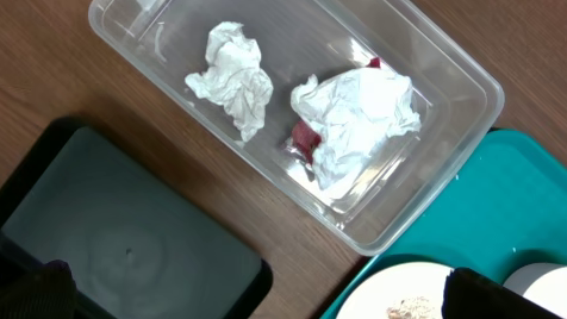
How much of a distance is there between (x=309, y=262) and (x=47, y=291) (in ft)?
1.206

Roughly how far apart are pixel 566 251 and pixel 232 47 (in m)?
0.434

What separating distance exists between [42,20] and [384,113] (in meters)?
0.367

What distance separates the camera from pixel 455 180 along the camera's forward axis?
17.22 inches

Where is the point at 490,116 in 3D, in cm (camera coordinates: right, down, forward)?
(17.3, -3.7, 33.2)

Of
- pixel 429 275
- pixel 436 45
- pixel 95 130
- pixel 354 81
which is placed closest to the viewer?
pixel 436 45

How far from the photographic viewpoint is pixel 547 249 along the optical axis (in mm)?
452

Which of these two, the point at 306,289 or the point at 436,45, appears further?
the point at 306,289

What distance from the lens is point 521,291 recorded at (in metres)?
0.413

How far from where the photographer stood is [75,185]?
15.67 inches

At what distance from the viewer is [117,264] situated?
0.407 m

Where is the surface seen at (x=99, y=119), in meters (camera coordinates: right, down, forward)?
(-0.196, -0.042, 0.399)

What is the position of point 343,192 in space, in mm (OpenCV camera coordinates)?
(64, 35, 426)

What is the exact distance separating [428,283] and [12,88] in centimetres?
49.2

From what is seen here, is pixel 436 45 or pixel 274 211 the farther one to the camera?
pixel 274 211

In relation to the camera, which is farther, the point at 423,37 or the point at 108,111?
the point at 108,111

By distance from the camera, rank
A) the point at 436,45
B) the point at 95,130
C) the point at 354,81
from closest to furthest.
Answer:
the point at 436,45 → the point at 354,81 → the point at 95,130

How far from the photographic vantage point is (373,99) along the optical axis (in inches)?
14.78

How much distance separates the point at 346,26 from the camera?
16.30 inches

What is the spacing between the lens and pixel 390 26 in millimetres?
368

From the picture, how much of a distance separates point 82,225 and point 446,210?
394mm

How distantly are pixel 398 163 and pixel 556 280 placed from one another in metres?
0.197

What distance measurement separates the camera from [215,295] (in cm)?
41.8
